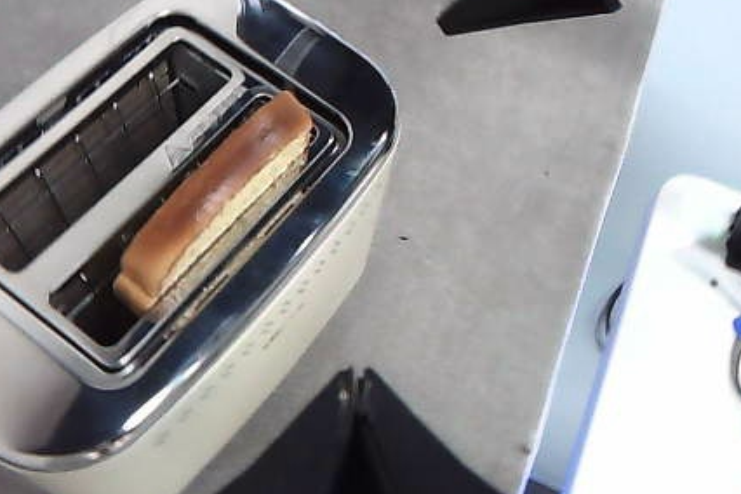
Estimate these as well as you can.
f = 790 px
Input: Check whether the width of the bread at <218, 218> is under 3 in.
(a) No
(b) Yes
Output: b
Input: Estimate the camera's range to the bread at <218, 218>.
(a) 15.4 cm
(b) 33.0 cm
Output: b
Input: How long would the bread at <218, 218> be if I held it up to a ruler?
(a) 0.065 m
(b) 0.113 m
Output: b
